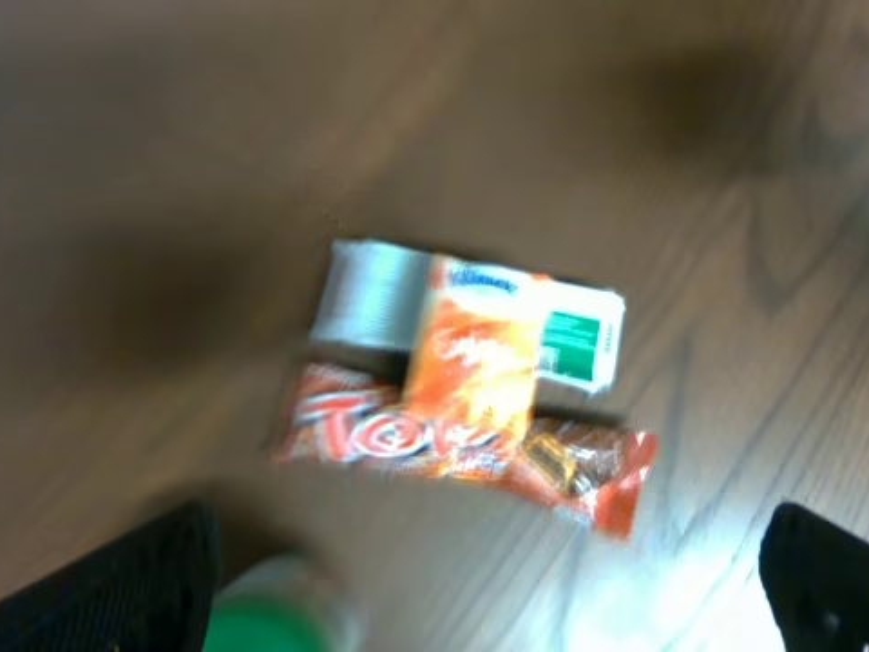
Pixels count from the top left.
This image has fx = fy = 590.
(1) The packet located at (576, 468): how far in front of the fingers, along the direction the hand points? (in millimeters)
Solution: 159 mm
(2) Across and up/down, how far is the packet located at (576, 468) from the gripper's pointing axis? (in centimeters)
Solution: 4.5 cm to the right, then 11.8 cm down
